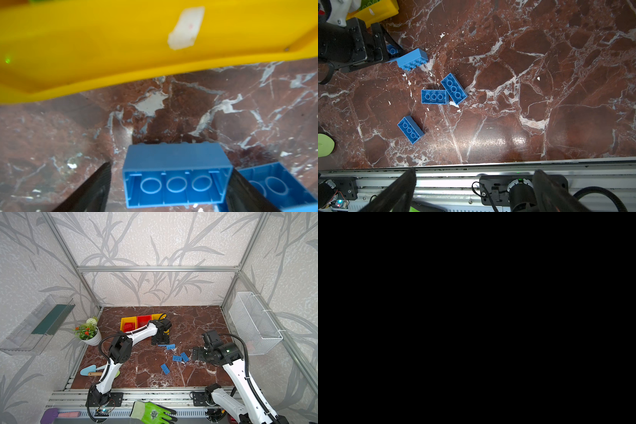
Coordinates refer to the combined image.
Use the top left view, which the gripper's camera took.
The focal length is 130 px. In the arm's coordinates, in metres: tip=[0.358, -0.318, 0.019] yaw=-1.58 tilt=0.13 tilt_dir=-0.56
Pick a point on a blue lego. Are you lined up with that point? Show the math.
Blue lego: pixel (176, 173)
Where the gripper would land: (164, 171)
Offset right in the image ≈ 0.006 m
Offset up in the image ≈ 0.014 m
Image right, in the arm's axes = (cos(yaw), sin(yaw)) = (cos(-1.58), sin(-1.58)) = (-0.009, -1.000)
Image up, in the arm's axes = (-sin(yaw), cos(yaw)) = (1.000, -0.009)
Move = offset right · image right + offset up · image up = 0.006 · (-0.009, -1.000) + 0.014 · (1.000, -0.009) = (0.014, -0.006) m
Goal = tip + move = (0.358, -0.318) + (0.014, -0.006) = (0.372, -0.324) m
Distance to move = √(0.014² + (-0.006)²) = 0.015 m
Lined up (within 0.02 m)? 0.015 < 0.02, so yes
